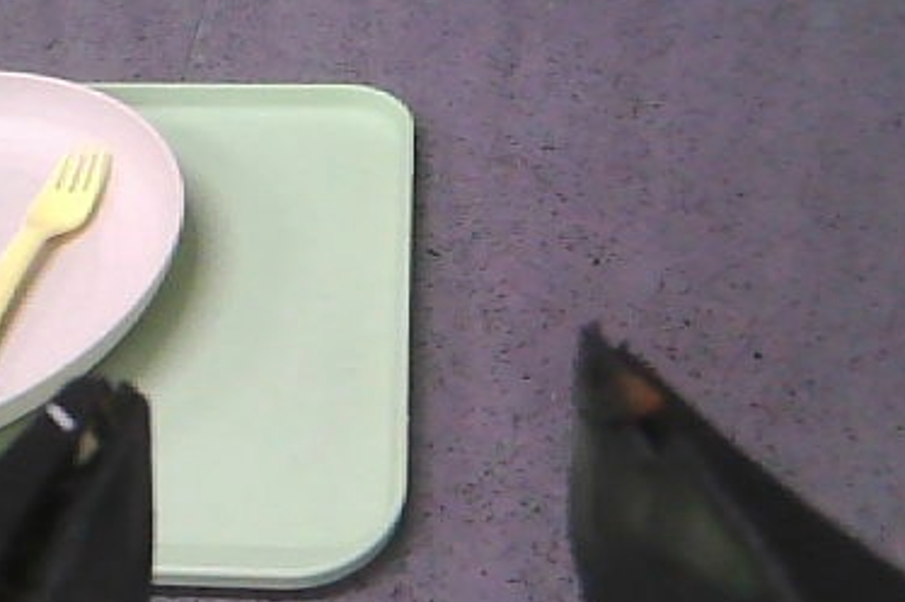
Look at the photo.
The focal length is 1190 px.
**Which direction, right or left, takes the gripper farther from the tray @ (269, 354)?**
Right

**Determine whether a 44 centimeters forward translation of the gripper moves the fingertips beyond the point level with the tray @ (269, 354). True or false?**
True

